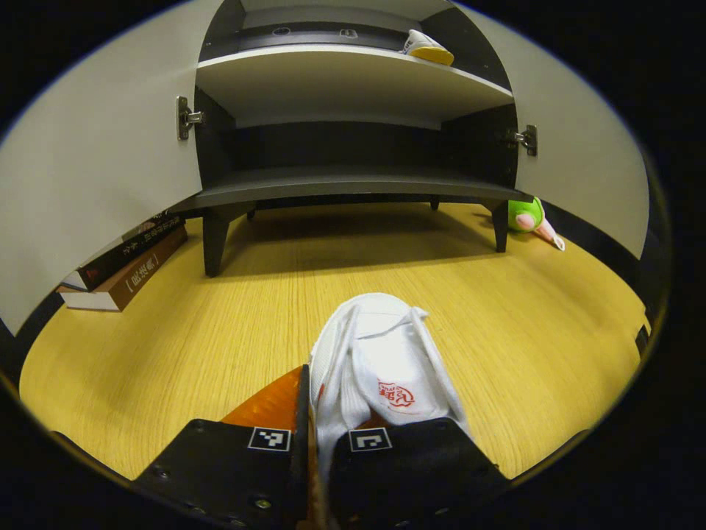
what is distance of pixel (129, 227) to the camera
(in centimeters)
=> 10.6 cm.
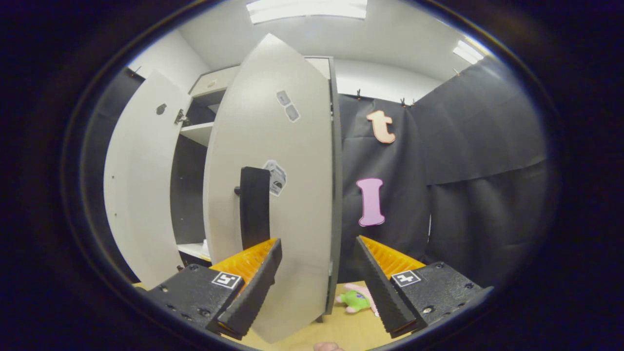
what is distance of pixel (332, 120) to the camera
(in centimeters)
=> 35.0 cm.
